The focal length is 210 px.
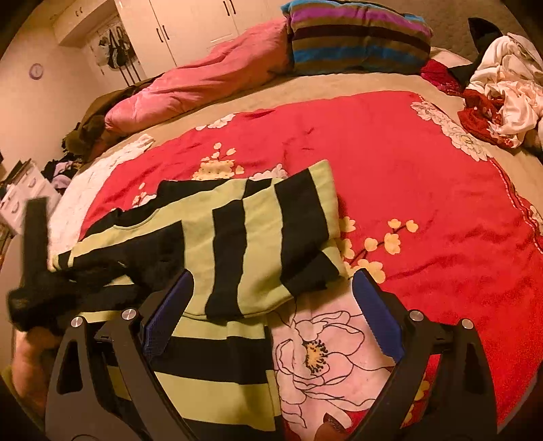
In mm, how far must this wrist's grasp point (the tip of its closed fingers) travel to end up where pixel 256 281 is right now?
53

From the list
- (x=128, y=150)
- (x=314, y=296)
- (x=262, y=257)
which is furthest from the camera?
(x=128, y=150)

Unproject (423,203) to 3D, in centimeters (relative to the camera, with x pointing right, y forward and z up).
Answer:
(18.1, 20.1, 1.5)

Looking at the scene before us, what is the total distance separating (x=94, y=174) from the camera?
1.951 ft

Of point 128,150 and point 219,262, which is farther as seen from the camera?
point 128,150

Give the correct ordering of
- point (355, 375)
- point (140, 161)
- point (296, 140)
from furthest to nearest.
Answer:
point (140, 161)
point (296, 140)
point (355, 375)

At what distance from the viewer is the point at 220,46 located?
950mm

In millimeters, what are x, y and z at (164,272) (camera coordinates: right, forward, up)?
(-127, 219, -67)

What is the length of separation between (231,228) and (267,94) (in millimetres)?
526

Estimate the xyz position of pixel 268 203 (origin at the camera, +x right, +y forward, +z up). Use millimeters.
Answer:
(-3, 230, 14)

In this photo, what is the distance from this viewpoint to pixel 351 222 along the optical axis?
21.5cm

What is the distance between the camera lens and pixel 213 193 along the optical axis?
286mm

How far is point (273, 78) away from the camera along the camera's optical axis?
68.6 centimetres

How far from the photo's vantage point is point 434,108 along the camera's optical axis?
0.323 m

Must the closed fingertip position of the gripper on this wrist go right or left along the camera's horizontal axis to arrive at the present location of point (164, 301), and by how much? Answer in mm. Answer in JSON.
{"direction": "left", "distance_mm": 50}

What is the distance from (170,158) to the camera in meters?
0.402

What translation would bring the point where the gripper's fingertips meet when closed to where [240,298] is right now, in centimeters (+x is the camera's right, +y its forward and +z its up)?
(-2.8, 4.1, -3.5)

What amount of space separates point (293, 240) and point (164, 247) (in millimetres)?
162

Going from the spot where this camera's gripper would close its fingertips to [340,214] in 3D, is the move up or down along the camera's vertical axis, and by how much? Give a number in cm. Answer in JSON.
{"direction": "up", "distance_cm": 3.8}

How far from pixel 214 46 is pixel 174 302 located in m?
2.635

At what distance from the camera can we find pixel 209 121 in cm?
53.2

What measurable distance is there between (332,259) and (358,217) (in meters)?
0.068

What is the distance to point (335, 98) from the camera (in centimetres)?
42.1

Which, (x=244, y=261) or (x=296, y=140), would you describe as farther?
(x=296, y=140)

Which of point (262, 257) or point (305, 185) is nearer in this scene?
point (262, 257)

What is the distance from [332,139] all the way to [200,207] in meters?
0.229

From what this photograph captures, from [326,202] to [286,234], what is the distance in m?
0.050
